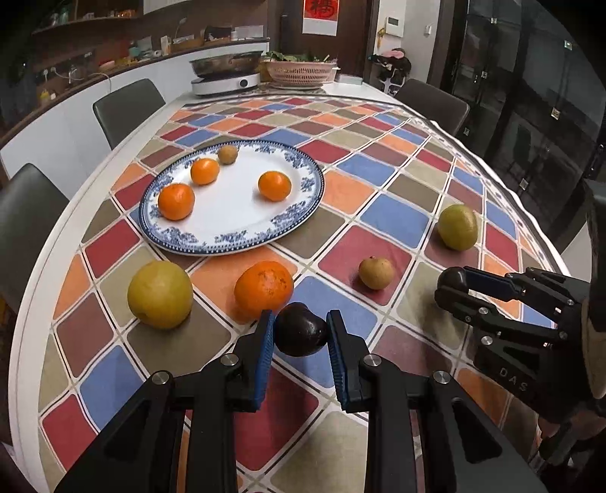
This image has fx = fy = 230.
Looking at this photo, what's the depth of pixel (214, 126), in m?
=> 0.401 m
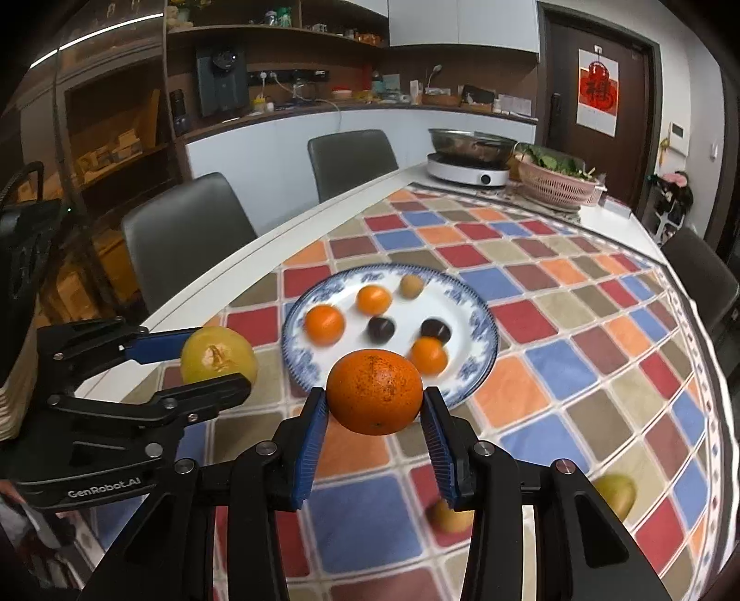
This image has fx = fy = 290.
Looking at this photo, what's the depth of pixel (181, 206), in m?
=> 0.628 m
